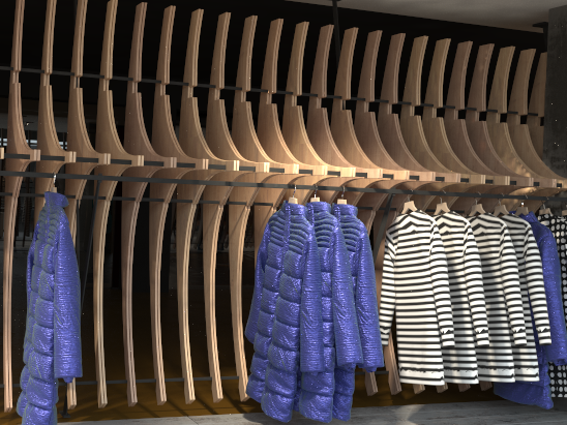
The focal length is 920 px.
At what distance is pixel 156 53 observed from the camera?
33.3 ft

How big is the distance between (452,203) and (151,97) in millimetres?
6752

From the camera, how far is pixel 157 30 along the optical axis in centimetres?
869

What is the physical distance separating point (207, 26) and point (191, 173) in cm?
311

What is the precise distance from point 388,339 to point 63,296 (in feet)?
7.38

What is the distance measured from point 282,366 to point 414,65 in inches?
96.3

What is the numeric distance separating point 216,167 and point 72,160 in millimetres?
852

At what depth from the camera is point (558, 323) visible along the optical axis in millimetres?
5701

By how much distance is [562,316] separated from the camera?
18.8 ft

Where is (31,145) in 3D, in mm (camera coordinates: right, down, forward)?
(-3347, -894, 11970)

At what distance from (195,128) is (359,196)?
1.18 m

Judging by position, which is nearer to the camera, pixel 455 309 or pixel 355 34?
pixel 455 309

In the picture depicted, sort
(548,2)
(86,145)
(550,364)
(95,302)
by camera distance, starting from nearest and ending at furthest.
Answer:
1. (86,145)
2. (95,302)
3. (550,364)
4. (548,2)

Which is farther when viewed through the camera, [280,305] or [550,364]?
[550,364]

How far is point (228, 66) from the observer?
36.2ft

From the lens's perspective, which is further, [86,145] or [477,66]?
[477,66]

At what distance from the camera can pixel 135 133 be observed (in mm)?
5531

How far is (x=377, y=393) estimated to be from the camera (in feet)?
21.8

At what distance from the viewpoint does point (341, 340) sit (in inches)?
198

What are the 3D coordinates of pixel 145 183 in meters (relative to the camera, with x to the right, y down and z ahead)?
(-0.82, -0.17, 5.37)

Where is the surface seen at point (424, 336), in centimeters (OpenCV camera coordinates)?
(82, 72, 545)

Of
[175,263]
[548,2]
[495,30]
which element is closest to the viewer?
[548,2]

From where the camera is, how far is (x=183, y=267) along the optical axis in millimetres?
5744
